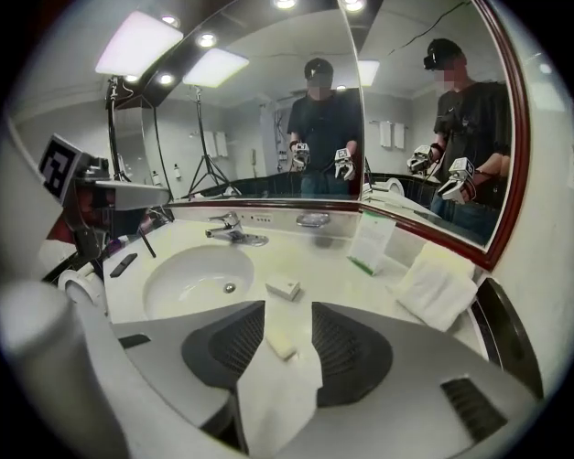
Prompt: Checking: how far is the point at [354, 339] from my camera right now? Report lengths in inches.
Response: ~2.3 in

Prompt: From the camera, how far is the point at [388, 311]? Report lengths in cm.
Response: ~20.9 cm

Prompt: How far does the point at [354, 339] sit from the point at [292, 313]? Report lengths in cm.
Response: ~21.6 cm

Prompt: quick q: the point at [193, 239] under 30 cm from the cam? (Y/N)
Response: N

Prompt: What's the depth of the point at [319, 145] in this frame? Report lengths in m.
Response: ~0.891 m

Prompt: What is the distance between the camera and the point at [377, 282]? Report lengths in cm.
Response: ~27.9 cm

